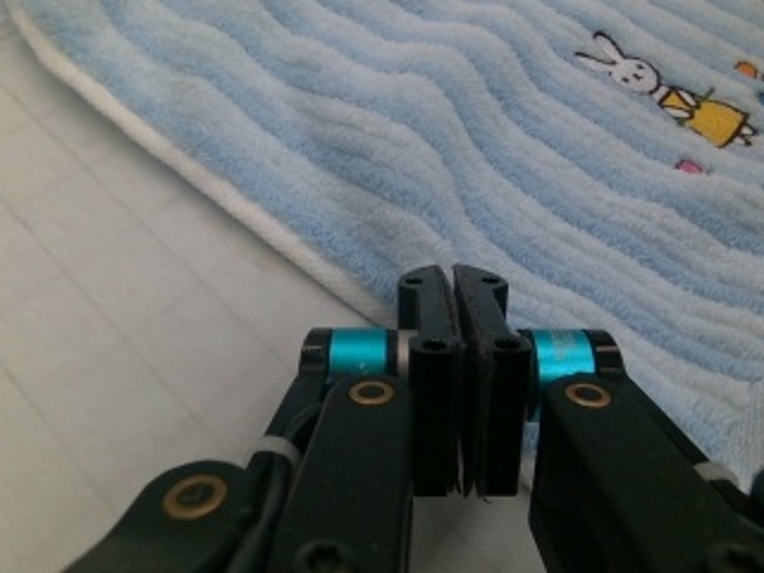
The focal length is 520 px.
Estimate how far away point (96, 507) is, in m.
0.093
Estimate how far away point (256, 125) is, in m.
0.145
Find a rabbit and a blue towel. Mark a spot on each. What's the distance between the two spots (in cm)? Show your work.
Rabbit: pixel (703, 113), depth ≈ 16.4 cm
Blue towel: pixel (633, 151), depth ≈ 15.3 cm
Gap across the image ≈ 3.1 cm
Depth gap = 16.4 - 15.3 = 1.1 cm
Total distance = √(gap across the image² + depth gap²) = √(3.1² + 1.1²) = 3.3 cm
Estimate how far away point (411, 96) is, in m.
0.157
